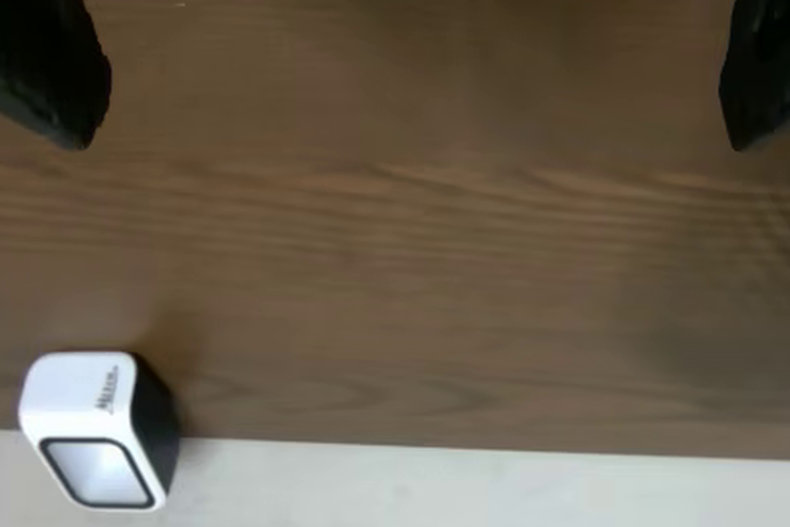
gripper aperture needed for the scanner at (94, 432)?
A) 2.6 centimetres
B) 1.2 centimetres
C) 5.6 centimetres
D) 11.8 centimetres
D
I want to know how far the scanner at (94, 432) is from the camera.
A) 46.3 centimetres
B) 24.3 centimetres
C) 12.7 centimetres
A
